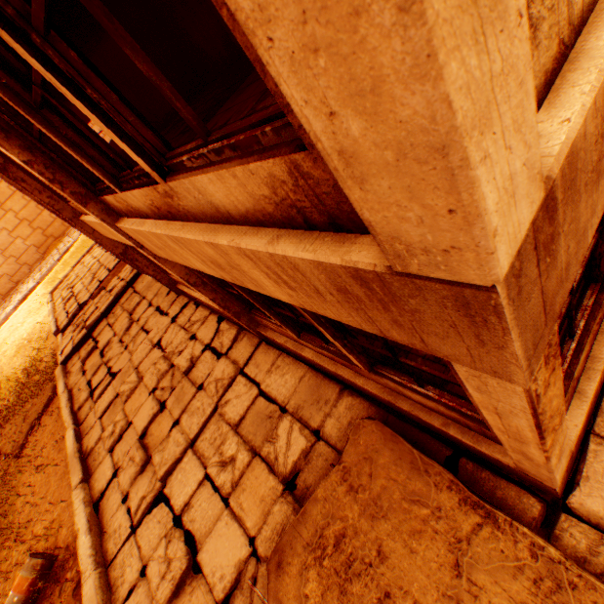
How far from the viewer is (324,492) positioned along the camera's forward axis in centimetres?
367

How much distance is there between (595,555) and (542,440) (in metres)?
2.06

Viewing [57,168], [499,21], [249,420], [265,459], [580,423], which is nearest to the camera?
[499,21]

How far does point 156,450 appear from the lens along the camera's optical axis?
21.3 feet

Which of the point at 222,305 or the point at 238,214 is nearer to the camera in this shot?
the point at 238,214

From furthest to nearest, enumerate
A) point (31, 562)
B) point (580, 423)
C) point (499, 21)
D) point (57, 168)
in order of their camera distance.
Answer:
point (31, 562) → point (57, 168) → point (580, 423) → point (499, 21)

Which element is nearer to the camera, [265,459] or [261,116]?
[261,116]

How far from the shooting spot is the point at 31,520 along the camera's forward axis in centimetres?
873

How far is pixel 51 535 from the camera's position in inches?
300

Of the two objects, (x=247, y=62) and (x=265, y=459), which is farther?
(x=247, y=62)

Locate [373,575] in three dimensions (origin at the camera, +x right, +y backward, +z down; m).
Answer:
(0.68, -2.99, 2.61)

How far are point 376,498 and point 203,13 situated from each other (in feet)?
33.4

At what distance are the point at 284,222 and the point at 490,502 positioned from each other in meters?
3.35

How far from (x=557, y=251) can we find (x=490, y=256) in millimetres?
543

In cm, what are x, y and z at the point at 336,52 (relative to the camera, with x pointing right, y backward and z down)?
(5, -49, -39)

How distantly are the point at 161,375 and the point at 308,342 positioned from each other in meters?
5.25

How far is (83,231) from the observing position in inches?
484

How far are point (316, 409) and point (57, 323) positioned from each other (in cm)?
1902

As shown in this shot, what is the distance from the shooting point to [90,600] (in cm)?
519

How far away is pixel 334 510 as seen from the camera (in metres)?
3.51

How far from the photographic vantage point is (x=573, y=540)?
2.77m

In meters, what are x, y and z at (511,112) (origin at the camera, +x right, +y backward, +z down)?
(0.41, -0.61, -0.37)

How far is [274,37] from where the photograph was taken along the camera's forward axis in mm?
527
